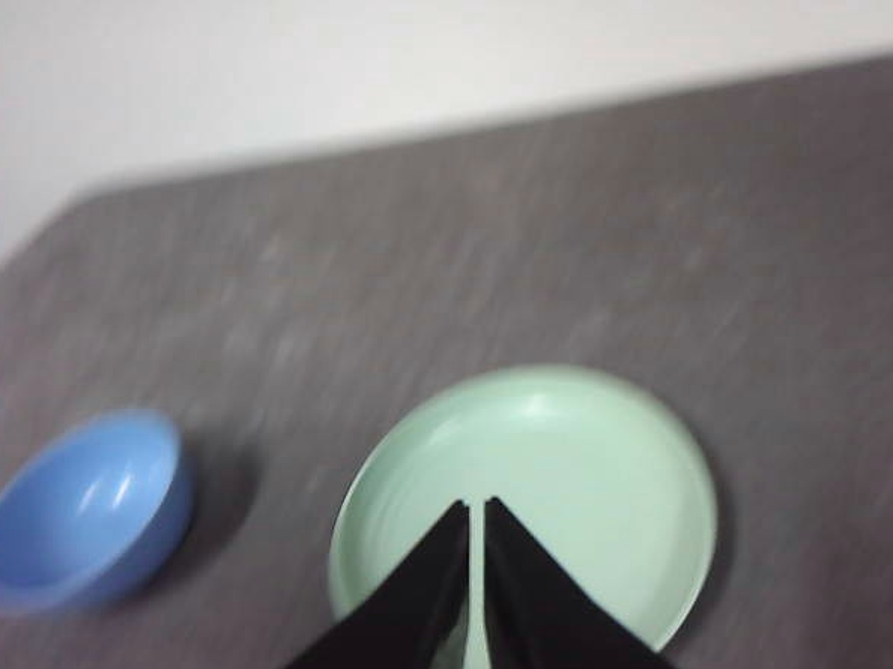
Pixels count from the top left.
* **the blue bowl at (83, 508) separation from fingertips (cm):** 43.9
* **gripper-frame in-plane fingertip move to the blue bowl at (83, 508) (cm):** left by 26.6; down by 19.2
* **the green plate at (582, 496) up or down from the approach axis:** down
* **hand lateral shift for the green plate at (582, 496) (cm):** right by 6.0
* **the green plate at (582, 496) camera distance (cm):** 37.6
